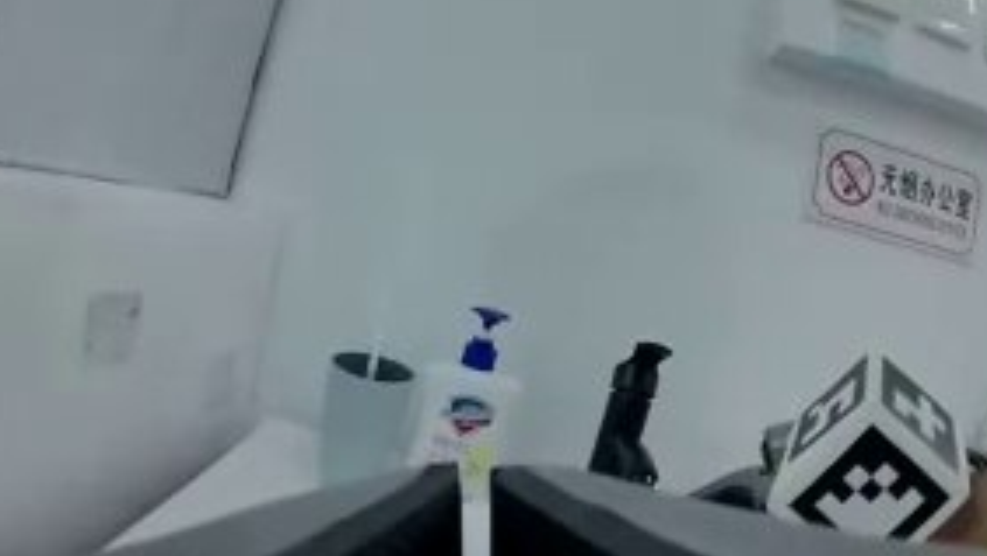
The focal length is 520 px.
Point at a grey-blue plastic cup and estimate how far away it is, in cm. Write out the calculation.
Location: (365, 393)
Endpoints: (325, 416), (409, 422)
Size in the image = √((409 - 325)² + (422 - 416)²) = 84 px
Actual size ≈ 7.5 cm
Distance = focal length · actual size / size in the image = 520 · 7.5 / 84 = 46.4 cm
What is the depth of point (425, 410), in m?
0.460
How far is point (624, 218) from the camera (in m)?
0.581
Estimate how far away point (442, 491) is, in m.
0.098
